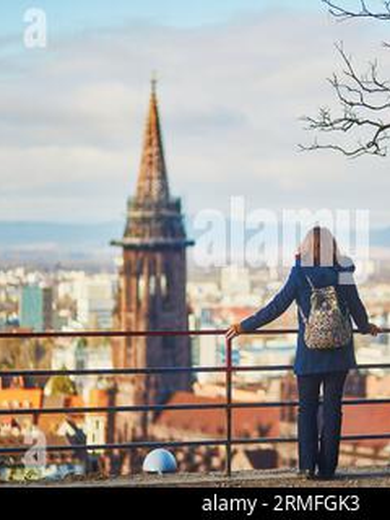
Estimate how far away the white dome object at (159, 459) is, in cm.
1064.8
